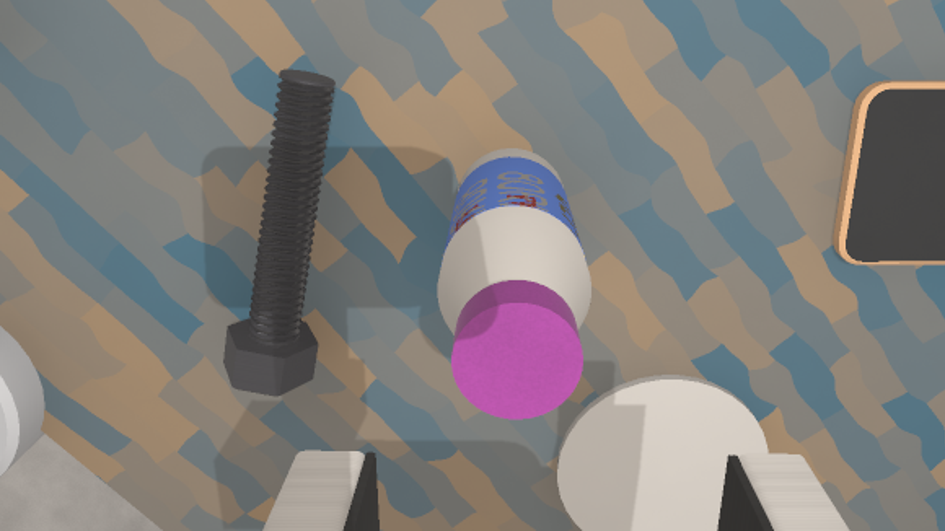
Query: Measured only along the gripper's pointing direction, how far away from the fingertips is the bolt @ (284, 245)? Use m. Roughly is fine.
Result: 0.14 m
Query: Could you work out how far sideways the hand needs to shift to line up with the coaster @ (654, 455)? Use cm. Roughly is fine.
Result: Right: 6 cm
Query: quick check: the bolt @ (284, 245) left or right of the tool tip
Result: Left
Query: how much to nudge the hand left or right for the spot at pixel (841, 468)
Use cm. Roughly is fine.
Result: Right: 15 cm
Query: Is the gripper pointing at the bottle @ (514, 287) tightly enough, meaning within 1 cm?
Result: No
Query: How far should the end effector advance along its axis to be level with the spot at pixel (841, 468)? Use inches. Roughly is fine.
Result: 6 in
